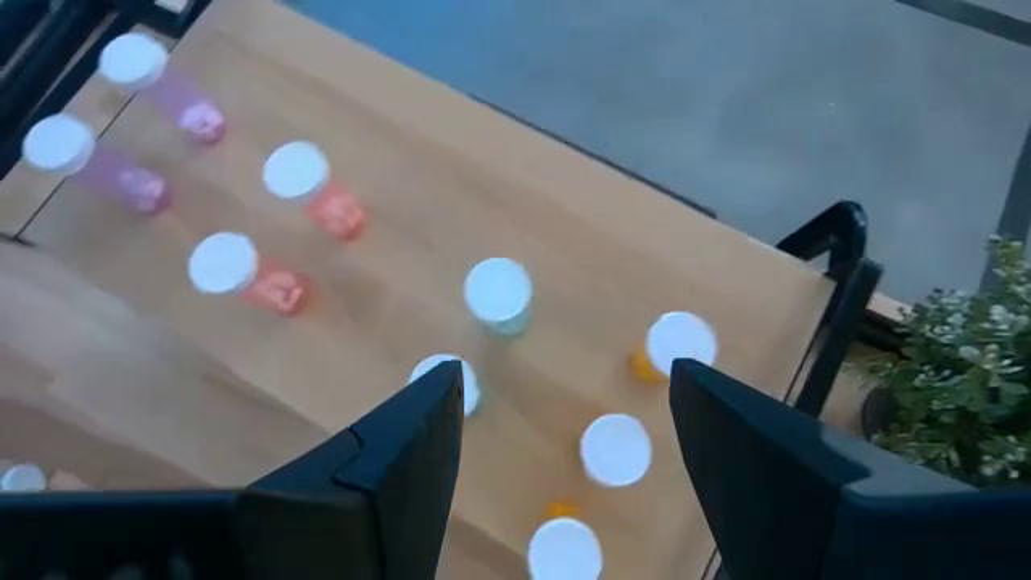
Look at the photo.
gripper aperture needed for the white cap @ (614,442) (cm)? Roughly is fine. About 3 cm.
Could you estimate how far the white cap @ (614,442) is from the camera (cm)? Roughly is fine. Roughly 20 cm.
